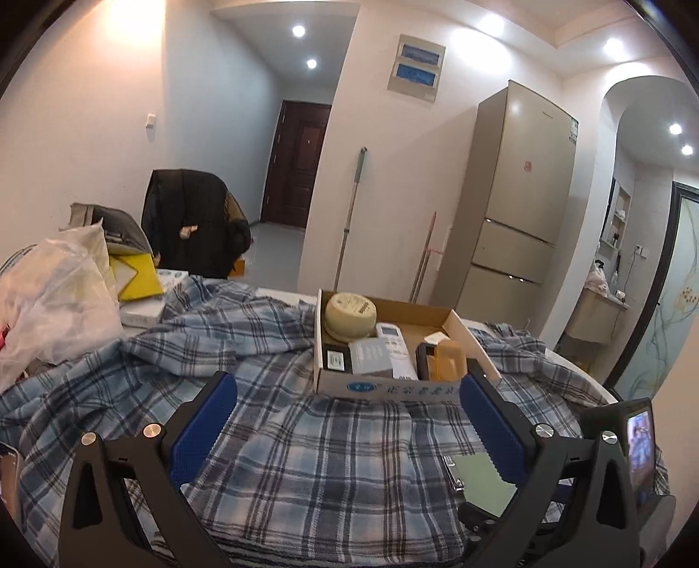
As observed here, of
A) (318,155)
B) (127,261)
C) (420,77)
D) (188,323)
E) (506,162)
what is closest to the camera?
(188,323)

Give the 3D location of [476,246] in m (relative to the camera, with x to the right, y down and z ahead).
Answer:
(0.645, -0.246, 1.241)

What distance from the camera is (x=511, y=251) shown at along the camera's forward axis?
1.228 metres

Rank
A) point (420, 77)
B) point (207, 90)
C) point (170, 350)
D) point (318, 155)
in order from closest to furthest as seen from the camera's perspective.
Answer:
point (170, 350), point (420, 77), point (207, 90), point (318, 155)

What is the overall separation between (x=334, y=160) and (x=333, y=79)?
8.607 feet

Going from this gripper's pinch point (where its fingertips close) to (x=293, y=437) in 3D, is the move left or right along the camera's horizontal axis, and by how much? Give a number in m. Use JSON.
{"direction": "left", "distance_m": 0.050}

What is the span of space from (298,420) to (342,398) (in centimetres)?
5.6

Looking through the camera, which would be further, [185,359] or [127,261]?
[127,261]

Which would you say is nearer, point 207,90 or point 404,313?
point 404,313

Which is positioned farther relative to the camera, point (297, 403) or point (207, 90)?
point (207, 90)

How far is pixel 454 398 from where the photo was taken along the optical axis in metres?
0.300

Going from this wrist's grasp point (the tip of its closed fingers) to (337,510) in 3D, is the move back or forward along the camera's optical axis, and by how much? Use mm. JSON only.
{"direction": "forward", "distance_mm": 26}

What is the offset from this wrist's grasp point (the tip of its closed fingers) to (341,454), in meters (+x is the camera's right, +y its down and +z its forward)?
(-0.006, 0.108, 0.080)

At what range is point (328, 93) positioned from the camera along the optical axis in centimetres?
335.3

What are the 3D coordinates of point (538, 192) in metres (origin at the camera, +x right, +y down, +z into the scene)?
(0.995, -0.541, 1.083)

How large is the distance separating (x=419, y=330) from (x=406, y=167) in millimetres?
1424

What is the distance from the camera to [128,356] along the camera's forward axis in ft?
0.639

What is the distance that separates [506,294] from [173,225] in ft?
6.095

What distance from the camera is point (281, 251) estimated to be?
305.1 centimetres

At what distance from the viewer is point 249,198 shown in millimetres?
3538

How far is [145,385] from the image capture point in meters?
0.204

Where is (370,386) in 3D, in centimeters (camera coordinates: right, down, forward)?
(2.2, 9.5, 27.0)

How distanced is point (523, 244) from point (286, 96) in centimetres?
415.7

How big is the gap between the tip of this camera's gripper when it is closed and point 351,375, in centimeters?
13.9

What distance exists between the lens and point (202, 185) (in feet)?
3.866

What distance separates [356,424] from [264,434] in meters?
0.090

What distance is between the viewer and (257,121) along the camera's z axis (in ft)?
9.522
